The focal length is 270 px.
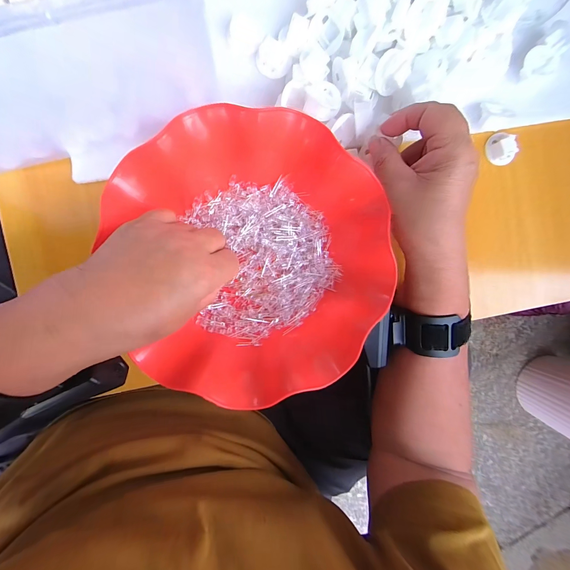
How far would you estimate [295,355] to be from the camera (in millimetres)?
233

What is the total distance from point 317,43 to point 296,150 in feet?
0.402

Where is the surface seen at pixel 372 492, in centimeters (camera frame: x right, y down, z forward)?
(8.7, 20.7, 27.0)

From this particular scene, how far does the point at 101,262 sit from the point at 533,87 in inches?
16.60

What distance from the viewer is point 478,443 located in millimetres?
836

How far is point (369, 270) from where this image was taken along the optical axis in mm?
237

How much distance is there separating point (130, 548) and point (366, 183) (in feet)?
0.962

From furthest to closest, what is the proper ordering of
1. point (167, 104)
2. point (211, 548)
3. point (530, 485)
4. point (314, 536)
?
point (530, 485) → point (167, 104) → point (314, 536) → point (211, 548)

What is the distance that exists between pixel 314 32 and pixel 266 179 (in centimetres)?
14.2

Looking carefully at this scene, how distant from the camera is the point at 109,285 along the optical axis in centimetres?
16.1

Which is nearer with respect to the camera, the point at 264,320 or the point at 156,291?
the point at 156,291

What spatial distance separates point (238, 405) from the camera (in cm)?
20.7

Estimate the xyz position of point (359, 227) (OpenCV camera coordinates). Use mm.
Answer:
(66, -51, 238)

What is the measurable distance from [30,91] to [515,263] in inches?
19.08

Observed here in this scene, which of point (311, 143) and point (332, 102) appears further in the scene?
point (332, 102)

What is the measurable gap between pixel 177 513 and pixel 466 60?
1.470 feet

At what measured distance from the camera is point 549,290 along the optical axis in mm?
294

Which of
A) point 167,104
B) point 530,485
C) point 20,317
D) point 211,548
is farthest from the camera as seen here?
point 530,485

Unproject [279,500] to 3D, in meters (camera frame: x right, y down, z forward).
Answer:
(-0.005, 0.176, 0.221)

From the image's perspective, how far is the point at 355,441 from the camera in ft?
1.092

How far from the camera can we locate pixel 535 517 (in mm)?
828

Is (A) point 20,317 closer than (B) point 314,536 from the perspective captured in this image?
Yes

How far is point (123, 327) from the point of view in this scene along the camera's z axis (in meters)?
0.159
